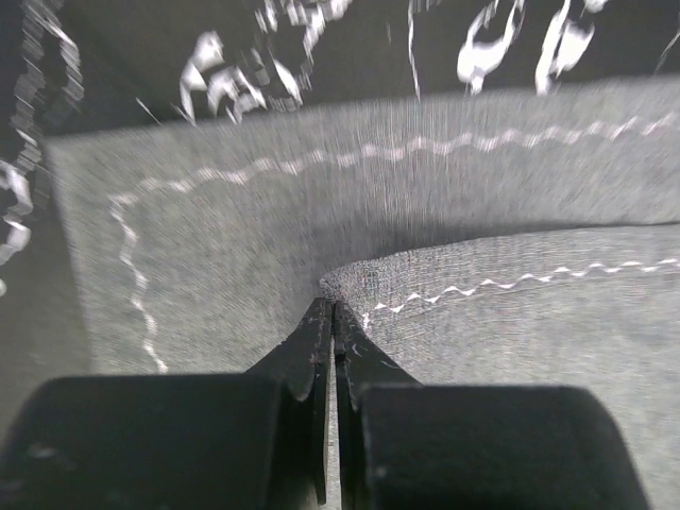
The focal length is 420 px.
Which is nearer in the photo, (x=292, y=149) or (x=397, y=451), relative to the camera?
(x=397, y=451)

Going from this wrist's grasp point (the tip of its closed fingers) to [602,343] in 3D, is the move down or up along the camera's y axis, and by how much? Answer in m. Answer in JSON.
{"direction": "down", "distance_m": 0.028}

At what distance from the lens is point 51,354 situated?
0.564 ft

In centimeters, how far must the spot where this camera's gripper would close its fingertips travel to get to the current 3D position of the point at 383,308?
4.7

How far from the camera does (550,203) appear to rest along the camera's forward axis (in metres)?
0.202

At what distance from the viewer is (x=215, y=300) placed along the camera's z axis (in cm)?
18.0

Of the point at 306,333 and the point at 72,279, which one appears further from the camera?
the point at 72,279

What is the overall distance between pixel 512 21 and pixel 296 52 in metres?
0.101

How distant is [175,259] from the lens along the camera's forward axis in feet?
0.576

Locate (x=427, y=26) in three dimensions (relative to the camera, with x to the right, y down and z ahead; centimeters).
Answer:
(3.8, -10.3, 18.2)

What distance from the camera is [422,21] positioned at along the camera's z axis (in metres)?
0.181

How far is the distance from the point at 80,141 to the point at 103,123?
12 mm

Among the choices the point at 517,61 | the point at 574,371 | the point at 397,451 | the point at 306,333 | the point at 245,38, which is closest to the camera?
the point at 397,451

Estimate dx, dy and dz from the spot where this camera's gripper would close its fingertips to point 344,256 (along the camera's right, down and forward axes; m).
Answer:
(0.003, -0.020, 0.039)

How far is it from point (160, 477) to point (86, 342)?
17.4 cm

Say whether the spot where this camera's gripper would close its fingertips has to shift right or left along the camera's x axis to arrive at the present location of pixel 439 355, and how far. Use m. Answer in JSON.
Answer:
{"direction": "right", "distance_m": 0.051}

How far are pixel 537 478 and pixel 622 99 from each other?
0.233 metres

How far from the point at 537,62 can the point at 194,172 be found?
0.165m

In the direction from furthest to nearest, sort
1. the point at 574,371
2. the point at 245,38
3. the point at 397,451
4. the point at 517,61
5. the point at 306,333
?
the point at 574,371 → the point at 517,61 → the point at 245,38 → the point at 306,333 → the point at 397,451

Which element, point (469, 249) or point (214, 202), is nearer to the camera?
point (214, 202)

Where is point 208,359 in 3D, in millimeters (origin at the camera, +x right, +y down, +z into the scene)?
(-59, 45, 183)

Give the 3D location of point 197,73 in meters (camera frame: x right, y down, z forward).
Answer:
(-0.059, -0.076, 0.168)

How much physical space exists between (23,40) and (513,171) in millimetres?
211

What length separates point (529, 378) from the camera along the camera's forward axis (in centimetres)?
22.1

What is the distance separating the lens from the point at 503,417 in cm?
3.2

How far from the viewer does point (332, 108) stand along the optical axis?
0.179 metres

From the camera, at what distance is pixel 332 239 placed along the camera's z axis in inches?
7.32
